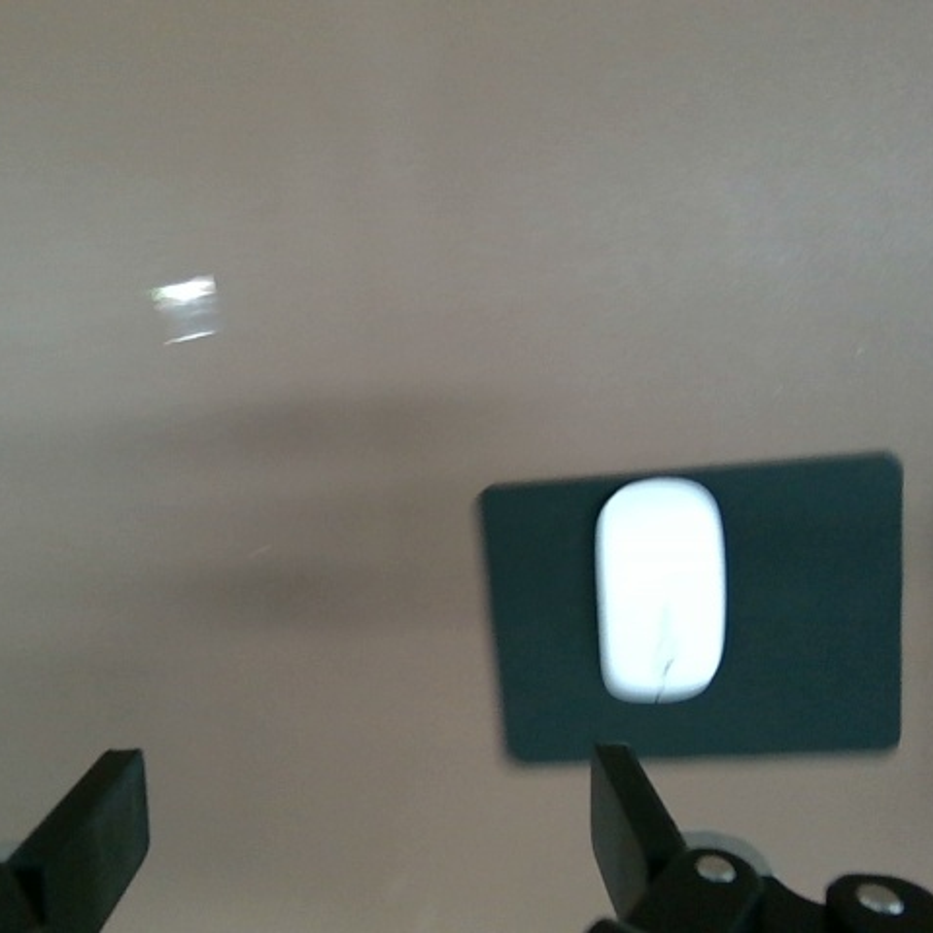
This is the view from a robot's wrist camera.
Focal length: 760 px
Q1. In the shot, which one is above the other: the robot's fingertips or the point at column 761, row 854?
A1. The robot's fingertips.

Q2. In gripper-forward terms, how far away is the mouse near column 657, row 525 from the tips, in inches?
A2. Around 8.4 inches.

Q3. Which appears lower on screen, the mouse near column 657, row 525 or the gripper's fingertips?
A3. The gripper's fingertips.

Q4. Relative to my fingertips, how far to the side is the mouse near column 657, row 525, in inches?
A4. 5.1 inches right.

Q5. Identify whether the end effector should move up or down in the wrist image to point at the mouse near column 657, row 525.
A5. Up.

